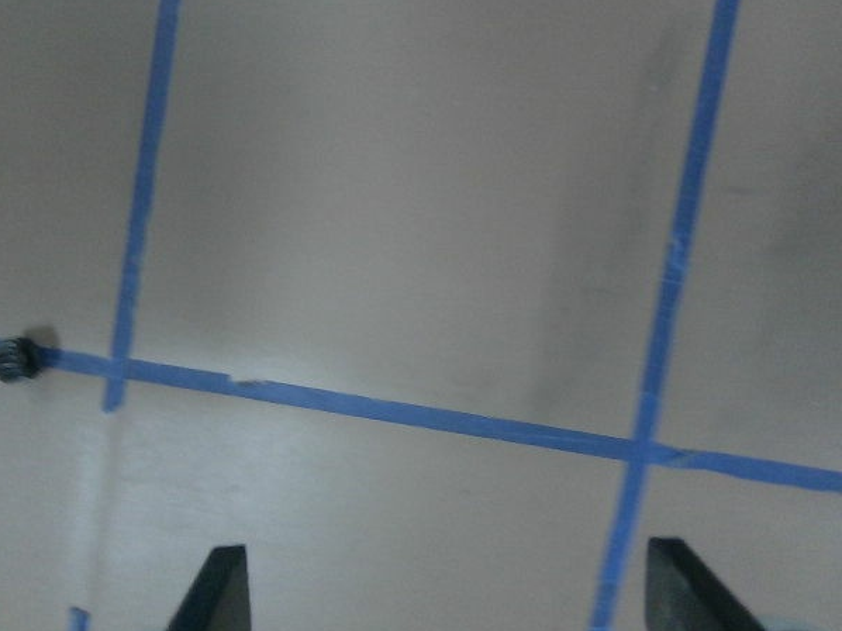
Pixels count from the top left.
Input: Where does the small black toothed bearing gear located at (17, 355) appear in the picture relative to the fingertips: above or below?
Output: In the picture, the small black toothed bearing gear located at (17, 355) is above the fingertips.
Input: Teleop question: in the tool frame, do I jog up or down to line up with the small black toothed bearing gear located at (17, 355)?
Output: To aim directly at the small black toothed bearing gear located at (17, 355), the end effector must shift, in its own frame, up.
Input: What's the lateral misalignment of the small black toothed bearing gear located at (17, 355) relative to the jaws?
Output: Roughly 19.0 cm left for the small black toothed bearing gear located at (17, 355).
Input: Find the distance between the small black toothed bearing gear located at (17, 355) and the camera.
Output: 30.8 cm from the camera.
